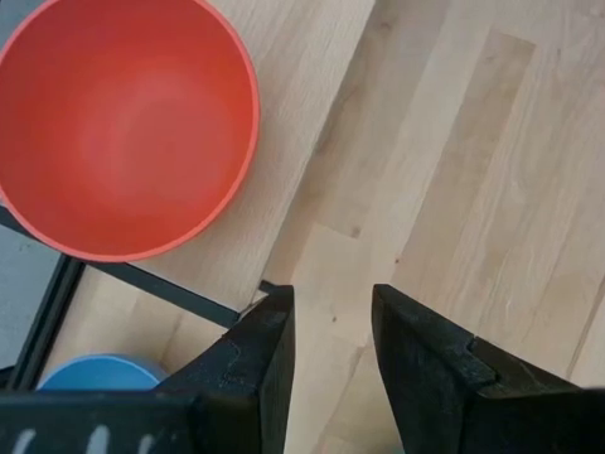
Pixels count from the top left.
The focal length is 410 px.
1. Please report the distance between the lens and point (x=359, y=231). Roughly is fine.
41cm
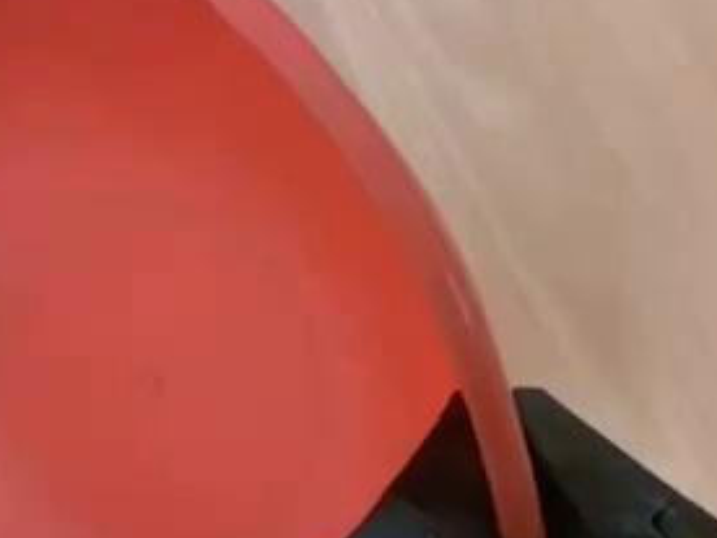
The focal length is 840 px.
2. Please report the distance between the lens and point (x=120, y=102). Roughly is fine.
12cm
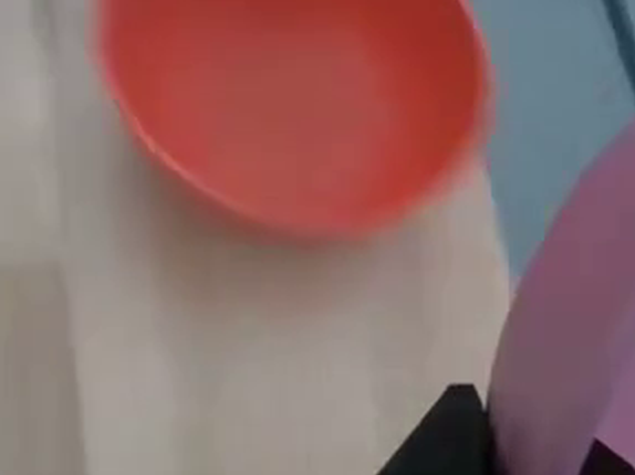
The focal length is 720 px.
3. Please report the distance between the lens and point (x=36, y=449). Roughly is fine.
40cm
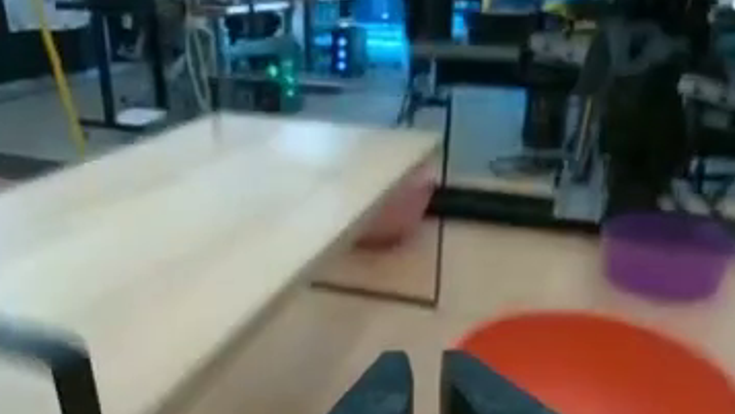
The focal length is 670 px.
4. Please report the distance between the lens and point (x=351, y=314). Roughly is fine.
54cm
